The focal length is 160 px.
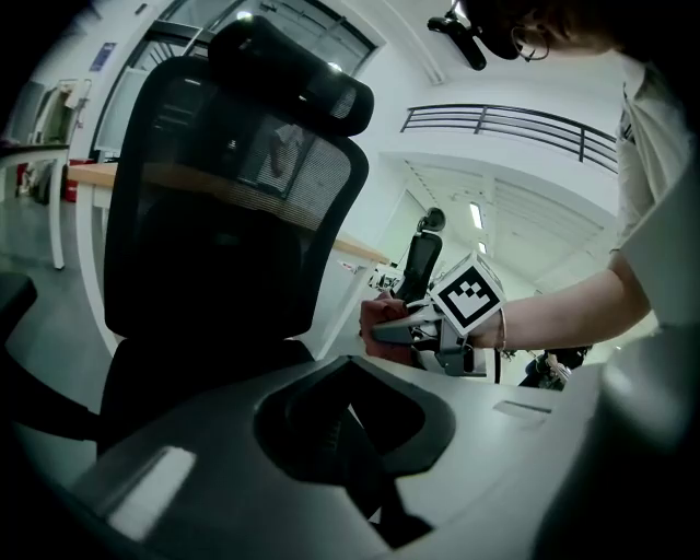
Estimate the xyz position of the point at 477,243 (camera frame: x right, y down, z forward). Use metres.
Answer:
(4.186, -1.130, 4.665)

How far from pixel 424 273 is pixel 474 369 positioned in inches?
35.65

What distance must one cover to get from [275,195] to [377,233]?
11.845ft

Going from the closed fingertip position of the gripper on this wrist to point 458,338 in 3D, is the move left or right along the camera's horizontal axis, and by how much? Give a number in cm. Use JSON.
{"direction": "right", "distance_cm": 12.0}

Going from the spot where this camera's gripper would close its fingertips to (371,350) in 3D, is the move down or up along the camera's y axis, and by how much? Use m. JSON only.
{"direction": "down", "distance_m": 0.070}

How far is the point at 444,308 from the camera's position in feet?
0.562

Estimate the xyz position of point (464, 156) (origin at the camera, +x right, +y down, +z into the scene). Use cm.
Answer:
(152.4, -162.7, 167.9)

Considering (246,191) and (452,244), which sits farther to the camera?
(452,244)

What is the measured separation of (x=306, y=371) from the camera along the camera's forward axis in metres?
0.082

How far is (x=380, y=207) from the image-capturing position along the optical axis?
335.7 centimetres

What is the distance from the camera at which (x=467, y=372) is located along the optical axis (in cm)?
18.5

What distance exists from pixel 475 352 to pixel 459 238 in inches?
246.64

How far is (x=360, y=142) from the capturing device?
94.52 inches

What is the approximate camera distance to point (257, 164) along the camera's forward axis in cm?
23.6

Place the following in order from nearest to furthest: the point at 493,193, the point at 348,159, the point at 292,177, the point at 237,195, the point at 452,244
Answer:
1. the point at 237,195
2. the point at 292,177
3. the point at 348,159
4. the point at 493,193
5. the point at 452,244

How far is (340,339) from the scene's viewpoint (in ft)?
4.166

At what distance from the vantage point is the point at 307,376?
0.075 m

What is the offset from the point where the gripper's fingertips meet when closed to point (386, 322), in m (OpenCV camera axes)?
(0.046, 0.015, 0.135)

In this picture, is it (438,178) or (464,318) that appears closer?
(464,318)

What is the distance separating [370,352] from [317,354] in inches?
27.87

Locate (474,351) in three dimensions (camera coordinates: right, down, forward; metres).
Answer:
(0.168, 0.102, 0.184)

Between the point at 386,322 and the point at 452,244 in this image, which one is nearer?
the point at 386,322

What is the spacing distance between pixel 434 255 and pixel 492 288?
2.936 feet

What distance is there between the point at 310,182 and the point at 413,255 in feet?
3.672

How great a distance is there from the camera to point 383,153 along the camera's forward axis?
8.898ft

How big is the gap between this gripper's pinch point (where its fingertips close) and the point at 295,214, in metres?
0.299

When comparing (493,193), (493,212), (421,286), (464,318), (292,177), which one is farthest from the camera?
(493,212)
